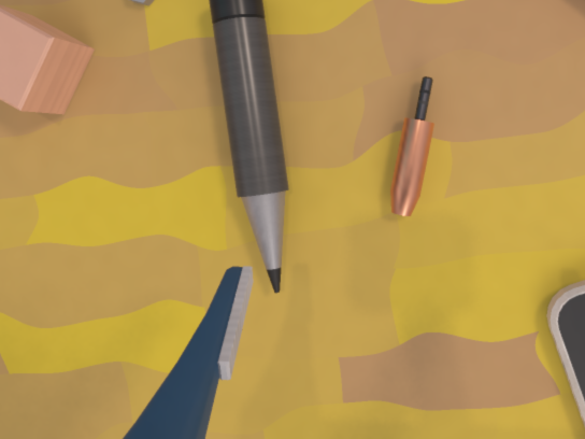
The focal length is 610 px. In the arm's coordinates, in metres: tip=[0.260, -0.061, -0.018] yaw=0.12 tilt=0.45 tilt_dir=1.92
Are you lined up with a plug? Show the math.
Plug: at (412, 155)
Where the gripper would land: (435, 226)
Gap right in the image: about -0.008 m
Gap up in the image: about 0.024 m
Image right, in the arm's axes = (cos(yaw), sin(yaw)) = (cos(0.12), sin(0.12)) = (0.993, 0.120)
Image up, in the arm's axes = (-sin(yaw), cos(yaw)) = (-0.120, 0.993)
Move = gap right * image right + gap up * image up = -0.008 * (0.993, 0.120) + 0.024 * (-0.120, 0.993) = (-0.011, 0.023) m
Goal = tip + move = (0.260, -0.061) + (-0.011, 0.023) = (0.249, -0.038) m
Distance to move = sqrt((-0.011)^2 + 0.023^2) = 0.025 m
Lined up (within 0.02 m)? 0.025 >= 0.02, so no
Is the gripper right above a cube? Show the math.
Cube: at (23, 60)
Where the gripper would land: (435, 226)
Gap right in the image: about -0.128 m
Gap up in the image: about 0.051 m
Image right, in the arm's axes = (cos(yaw), sin(yaw)) = (cos(0.12), sin(0.12)) = (0.993, 0.120)
Image up, in the arm's axes = (-sin(yaw), cos(yaw)) = (-0.120, 0.993)
Move = gap right * image right + gap up * image up = -0.128 * (0.993, 0.120) + 0.051 * (-0.120, 0.993) = (-0.133, 0.035) m
Goal = tip + move = (0.260, -0.061) + (-0.133, 0.035) = (0.127, -0.026) m
Distance to move = sqrt((-0.133)^2 + 0.035^2) = 0.138 m
Lined up (within 0.02 m)? 0.138 >= 0.02, so no
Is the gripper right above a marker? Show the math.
Marker: at (252, 116)
Where the gripper would land: (435, 226)
Gap right in the image: about -0.057 m
Gap up in the image: about 0.035 m
Image right, in the arm's axes = (cos(yaw), sin(yaw)) = (cos(0.12), sin(0.12)) = (0.993, 0.120)
Image up, in the arm's axes = (-sin(yaw), cos(yaw)) = (-0.120, 0.993)
Move = gap right * image right + gap up * image up = -0.057 * (0.993, 0.120) + 0.035 * (-0.120, 0.993) = (-0.061, 0.028) m
Goal = tip + move = (0.260, -0.061) + (-0.061, 0.028) = (0.199, -0.033) m
Distance to move = sqrt((-0.061)^2 + 0.028^2) = 0.067 m
Lined up (within 0.02 m)? 0.067 >= 0.02, so no
